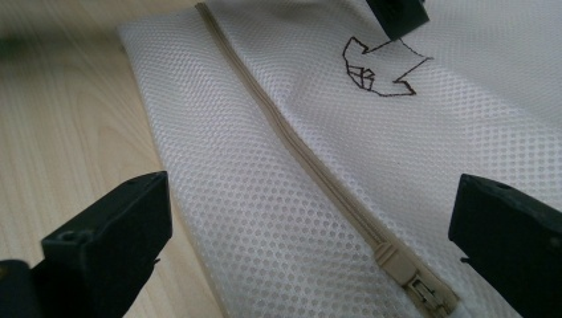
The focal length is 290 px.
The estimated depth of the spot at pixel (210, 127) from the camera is 177 millimeters.
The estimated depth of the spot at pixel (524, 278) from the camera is 66 millimeters.
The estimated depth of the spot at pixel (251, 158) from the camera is 163 millimeters.
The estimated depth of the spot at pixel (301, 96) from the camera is 190 millimeters.
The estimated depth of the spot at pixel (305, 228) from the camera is 138 millimeters.
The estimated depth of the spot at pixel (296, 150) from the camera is 165 millimeters.
